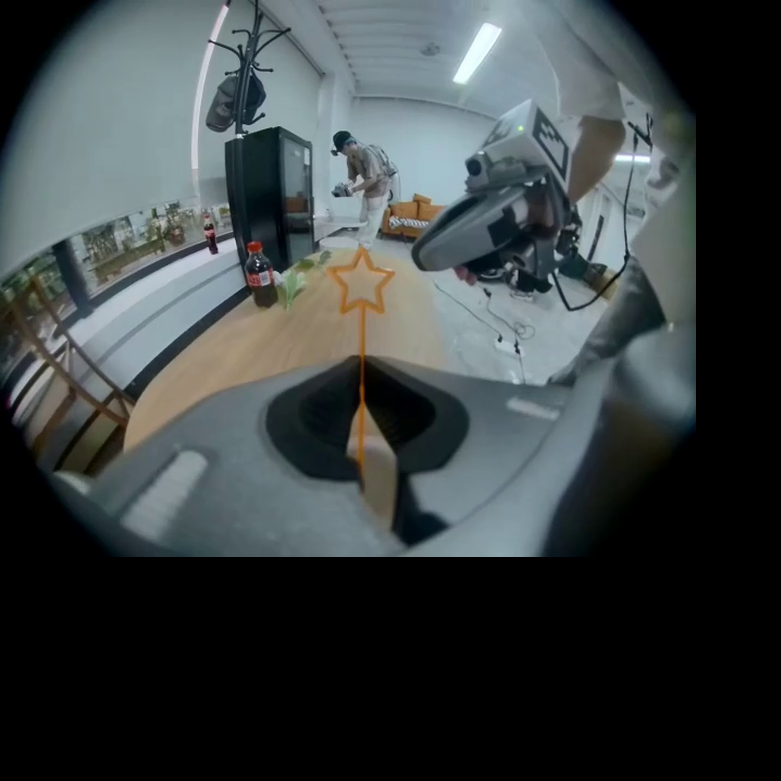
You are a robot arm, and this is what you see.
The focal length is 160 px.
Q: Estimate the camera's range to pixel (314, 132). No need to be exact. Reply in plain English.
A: From where the picture was taken, pixel (314, 132) is about 1741 millimetres away.
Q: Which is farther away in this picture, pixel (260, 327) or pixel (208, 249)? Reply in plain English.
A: Between pixel (208, 249) and pixel (260, 327), the one that lies farther from the camera is pixel (208, 249).
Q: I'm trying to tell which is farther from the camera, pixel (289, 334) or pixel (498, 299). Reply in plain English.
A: Of pixel (289, 334) and pixel (498, 299), the one farther from the camera is pixel (498, 299).
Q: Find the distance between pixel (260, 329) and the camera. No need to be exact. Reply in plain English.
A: The distance between the lens and pixel (260, 329) is 316 millimetres.
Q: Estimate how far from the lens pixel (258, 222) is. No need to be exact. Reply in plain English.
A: The z-distance from the camera to pixel (258, 222) is 707 millimetres.
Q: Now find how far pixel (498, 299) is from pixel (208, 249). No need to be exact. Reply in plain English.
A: The straight-line distance between pixel (208, 249) and pixel (498, 299) is 2605 millimetres.
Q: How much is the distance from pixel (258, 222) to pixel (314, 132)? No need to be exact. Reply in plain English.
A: Pixel (314, 132) lies at a distance from pixel (258, 222) of about 1952 millimetres.
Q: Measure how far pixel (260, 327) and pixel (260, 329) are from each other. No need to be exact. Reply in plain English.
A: The straight-line distance between pixel (260, 327) and pixel (260, 329) is 7 millimetres.
